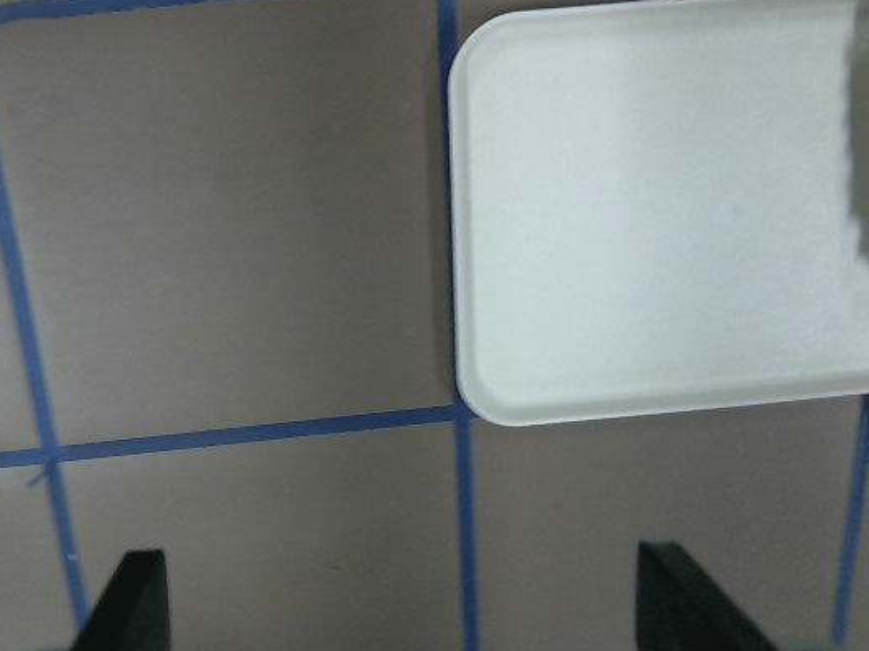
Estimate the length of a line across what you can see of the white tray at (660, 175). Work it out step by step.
Physical size: about 22.6 cm
Opposite edges: (657, 3), (670, 411)
Apparent size = sqrt((670 - 657)^2 + (411 - 3)^2) = 408 px
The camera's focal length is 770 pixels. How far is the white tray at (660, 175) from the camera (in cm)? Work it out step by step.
Depth = focal length * physical size / apparent size = 770 * 22.6 / 408 = 42.7 cm
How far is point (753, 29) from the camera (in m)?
0.39
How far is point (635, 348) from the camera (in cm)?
44.0
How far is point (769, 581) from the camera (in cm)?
49.1
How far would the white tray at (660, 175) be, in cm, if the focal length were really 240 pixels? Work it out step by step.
Depth = focal length * physical size / apparent size = 240 * 22.6 / 408 = 13.3 cm
